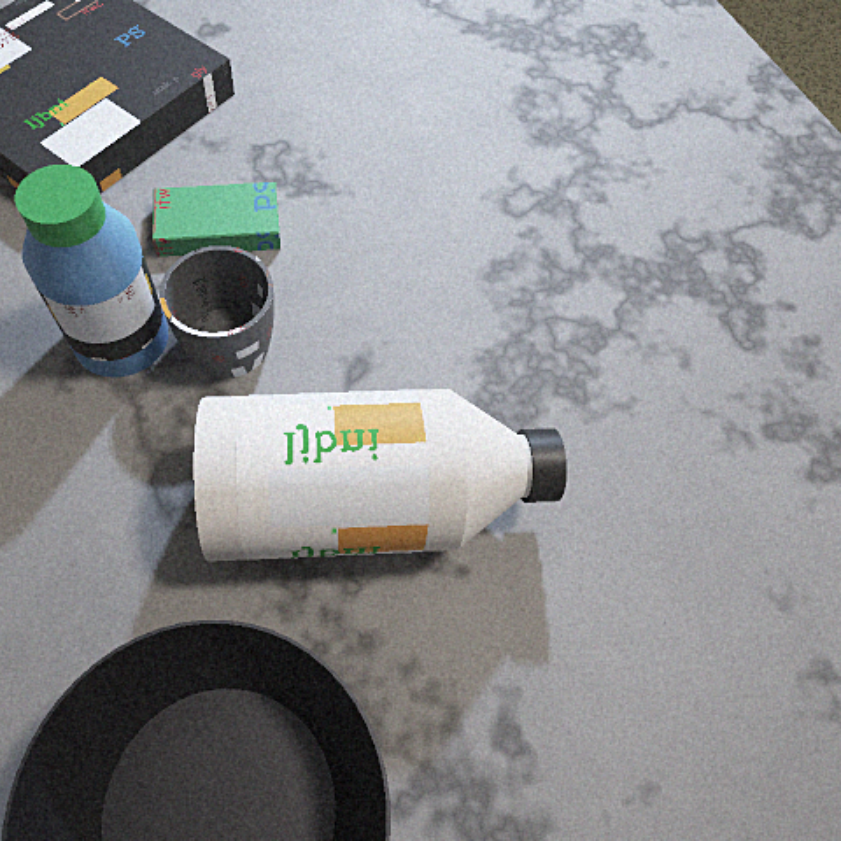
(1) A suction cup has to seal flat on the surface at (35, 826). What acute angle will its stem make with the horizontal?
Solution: Around 15 deg
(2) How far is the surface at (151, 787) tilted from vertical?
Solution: Around 90 deg
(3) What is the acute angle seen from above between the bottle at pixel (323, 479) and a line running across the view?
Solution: Around 6 deg
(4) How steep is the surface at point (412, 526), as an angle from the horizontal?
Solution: Around 63 deg
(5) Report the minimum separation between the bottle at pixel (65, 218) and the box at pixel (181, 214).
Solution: Around 0.028 meters
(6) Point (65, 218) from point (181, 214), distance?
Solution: Around 0.116 meters
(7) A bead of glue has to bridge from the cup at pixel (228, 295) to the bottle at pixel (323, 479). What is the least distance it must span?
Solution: Around 0.029 meters
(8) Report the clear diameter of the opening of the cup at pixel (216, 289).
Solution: Around 0.046 meters
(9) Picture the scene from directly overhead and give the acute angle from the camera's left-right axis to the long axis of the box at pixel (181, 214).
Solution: Around 8 deg
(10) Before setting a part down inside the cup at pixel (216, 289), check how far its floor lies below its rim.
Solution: Around 0.039 meters
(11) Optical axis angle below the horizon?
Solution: Around 62 deg
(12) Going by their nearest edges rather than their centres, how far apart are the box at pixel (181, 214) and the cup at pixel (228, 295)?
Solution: Around 0.033 meters
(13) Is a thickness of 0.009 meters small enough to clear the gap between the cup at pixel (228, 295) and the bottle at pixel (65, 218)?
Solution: No
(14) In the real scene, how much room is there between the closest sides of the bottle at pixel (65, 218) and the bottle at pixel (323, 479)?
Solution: Around 0.054 meters
